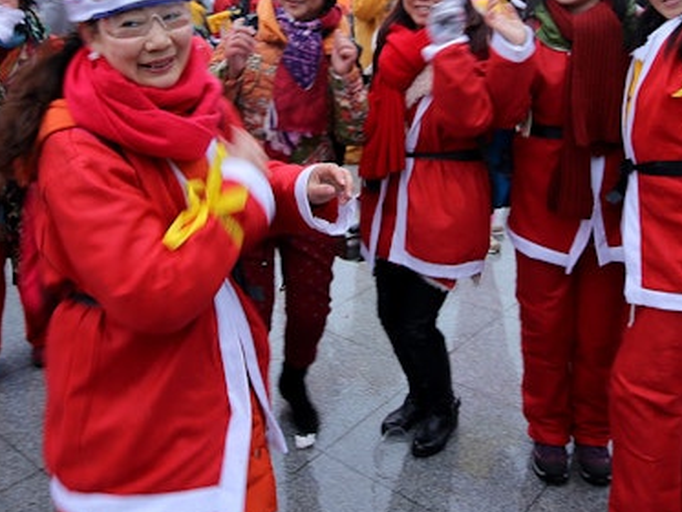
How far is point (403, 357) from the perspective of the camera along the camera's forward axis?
3.04 metres

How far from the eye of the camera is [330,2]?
109 inches

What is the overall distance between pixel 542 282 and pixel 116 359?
1.78 meters

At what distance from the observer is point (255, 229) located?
159cm

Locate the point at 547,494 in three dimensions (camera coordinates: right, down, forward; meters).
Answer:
(0.77, 0.88, 2.86)

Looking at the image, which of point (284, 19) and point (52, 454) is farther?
point (284, 19)

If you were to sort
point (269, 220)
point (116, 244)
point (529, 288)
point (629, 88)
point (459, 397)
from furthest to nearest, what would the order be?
point (459, 397), point (529, 288), point (629, 88), point (269, 220), point (116, 244)

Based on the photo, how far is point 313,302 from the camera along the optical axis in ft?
9.66

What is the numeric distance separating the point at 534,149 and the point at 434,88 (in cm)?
53

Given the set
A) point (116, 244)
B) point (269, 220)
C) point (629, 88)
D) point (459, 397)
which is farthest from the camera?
point (459, 397)

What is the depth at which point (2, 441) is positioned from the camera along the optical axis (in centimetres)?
315

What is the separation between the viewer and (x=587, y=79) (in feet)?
8.00

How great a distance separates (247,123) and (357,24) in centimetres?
98

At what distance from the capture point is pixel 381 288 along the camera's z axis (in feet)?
9.75

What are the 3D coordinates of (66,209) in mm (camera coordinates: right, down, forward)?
(-502, -88, 1348)

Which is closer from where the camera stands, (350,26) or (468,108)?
(468,108)

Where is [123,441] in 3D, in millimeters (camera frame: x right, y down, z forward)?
(-419, 353, 1447)

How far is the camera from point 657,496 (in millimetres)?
2310

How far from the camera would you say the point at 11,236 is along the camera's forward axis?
3.43 metres

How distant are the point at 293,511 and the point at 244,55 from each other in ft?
5.59

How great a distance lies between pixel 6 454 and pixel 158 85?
7.10ft

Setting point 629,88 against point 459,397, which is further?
point 459,397

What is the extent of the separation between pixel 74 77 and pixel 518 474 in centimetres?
227
